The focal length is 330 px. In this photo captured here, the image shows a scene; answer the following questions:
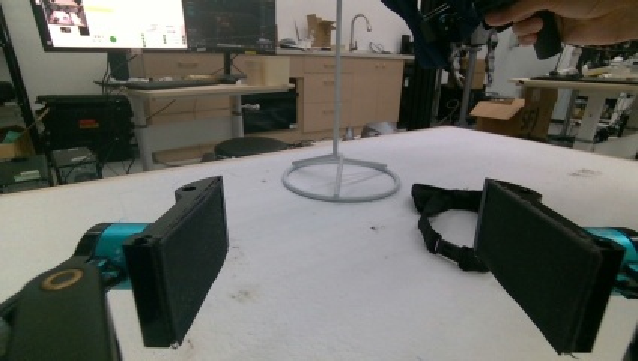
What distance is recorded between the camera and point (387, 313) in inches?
7.33

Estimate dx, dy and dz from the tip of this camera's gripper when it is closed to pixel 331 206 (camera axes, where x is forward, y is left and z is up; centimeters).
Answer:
(20.7, -0.2, -1.8)

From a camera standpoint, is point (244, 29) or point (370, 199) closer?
point (370, 199)

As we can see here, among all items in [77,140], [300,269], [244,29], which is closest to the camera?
[300,269]

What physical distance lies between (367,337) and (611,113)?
3.046 m

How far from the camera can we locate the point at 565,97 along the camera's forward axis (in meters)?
3.443

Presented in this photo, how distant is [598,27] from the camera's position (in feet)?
1.034

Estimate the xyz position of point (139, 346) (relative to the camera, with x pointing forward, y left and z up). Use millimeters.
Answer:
(160, 89, -82)

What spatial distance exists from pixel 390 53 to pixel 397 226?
3.476 metres

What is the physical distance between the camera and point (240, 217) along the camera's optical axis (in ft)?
0.962

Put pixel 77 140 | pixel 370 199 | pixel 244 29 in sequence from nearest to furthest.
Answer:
pixel 370 199
pixel 244 29
pixel 77 140

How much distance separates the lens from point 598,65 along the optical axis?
1818mm

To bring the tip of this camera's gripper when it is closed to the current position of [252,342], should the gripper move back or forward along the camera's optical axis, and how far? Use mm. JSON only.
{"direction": "forward", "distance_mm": 52}

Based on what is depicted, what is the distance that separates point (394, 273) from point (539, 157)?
420 millimetres

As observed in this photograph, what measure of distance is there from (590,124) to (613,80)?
22.8 cm

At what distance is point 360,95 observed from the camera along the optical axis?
3.141 meters

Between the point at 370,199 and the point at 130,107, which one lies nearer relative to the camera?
the point at 370,199

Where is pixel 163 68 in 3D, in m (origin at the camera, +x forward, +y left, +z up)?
(2.266, 1.089, 0.783)

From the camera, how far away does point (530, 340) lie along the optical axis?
17.0cm

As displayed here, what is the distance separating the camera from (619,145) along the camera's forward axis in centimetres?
198.6

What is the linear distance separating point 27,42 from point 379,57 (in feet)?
9.104

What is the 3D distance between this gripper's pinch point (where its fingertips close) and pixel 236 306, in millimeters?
116

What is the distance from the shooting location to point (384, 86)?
3.307m

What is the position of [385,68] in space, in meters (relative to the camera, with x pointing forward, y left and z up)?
(3.257, -0.664, 1.121)

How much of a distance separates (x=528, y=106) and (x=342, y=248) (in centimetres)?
233.8

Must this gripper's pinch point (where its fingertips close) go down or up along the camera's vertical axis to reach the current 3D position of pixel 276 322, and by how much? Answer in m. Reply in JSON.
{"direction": "down", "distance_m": 0.070}

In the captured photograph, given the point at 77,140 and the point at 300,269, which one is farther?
the point at 77,140
